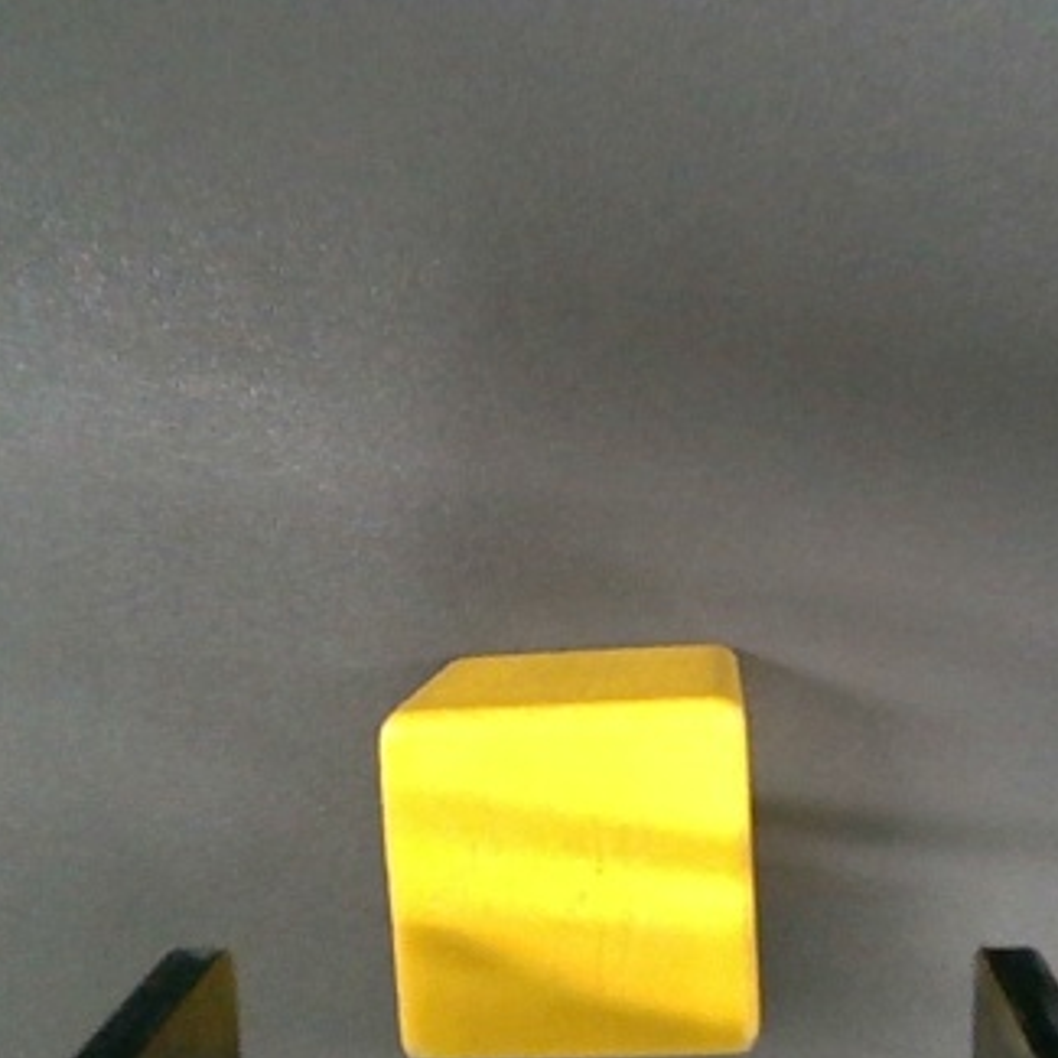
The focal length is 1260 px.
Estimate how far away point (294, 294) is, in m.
0.215
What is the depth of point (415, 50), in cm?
21.2
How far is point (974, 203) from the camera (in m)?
0.212
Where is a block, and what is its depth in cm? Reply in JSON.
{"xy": [564, 789], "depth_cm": 17.0}
